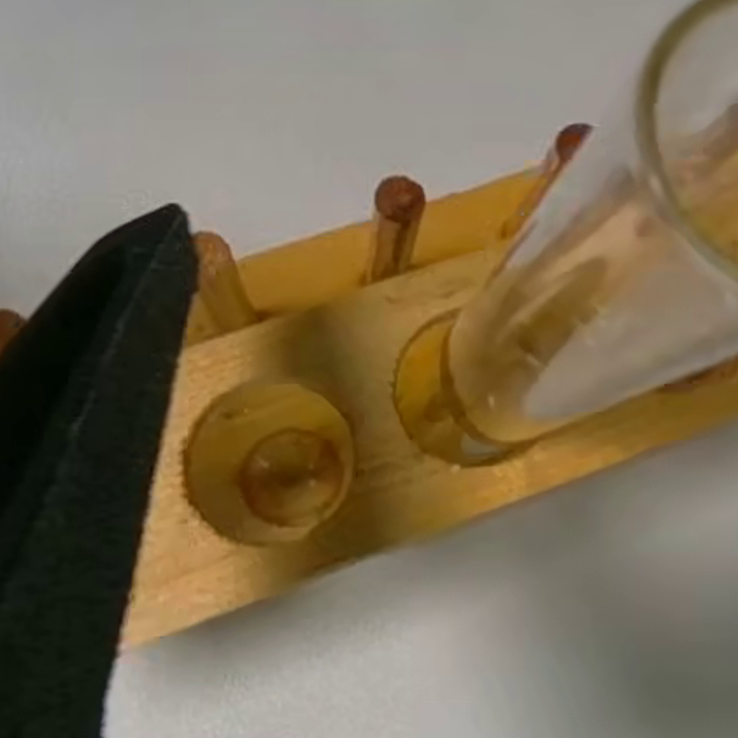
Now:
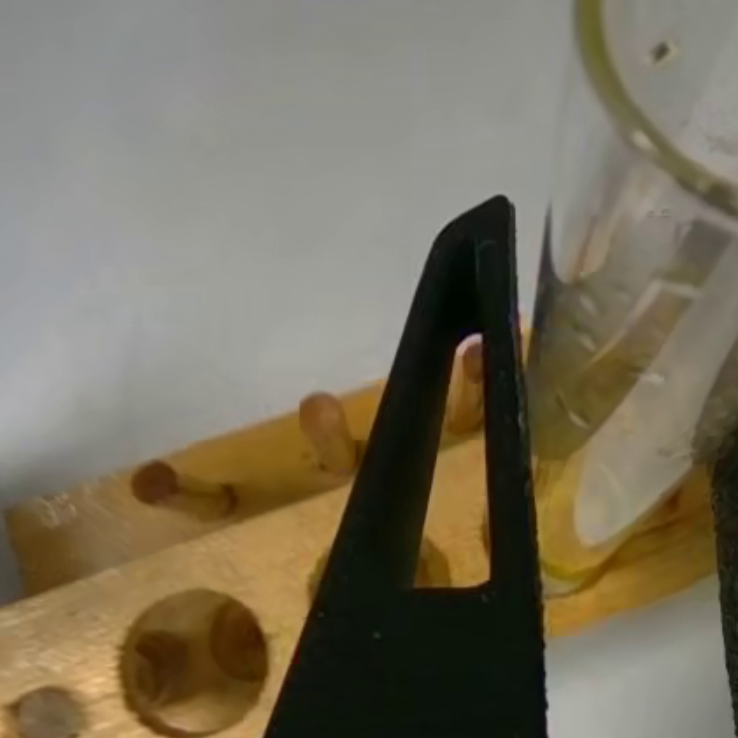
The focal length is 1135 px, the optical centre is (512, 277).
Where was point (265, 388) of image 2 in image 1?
hidden
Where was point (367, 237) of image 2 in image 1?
[273, 86]
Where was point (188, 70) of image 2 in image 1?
out of view
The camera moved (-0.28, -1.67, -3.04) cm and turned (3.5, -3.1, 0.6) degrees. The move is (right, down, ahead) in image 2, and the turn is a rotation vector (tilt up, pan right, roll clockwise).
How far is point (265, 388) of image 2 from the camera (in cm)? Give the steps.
Same point in image 1: hidden, so can't triangulate
Estimated depth ≈ 27.6 cm
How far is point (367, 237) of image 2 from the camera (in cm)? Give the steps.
Same point in image 1: (273, 86)
Lens distortion: small
Without the rotation = (273, 86) rotated by (-3.5, 3.1, -0.6) degrees = (337, 160)
Disparity in y = 160 - 237 = -77 px
Pixels from centre = 160 - 277 = -117 px
Depth = (focal length · move down - pixels from centre · move ahead) / disparity = (1135 · (-1.67) - (-117) · (-3.04)) / (-77) = (-1895.45 - 355.68) / (-77) = -2251.13 / (-77) = 29.2 cm
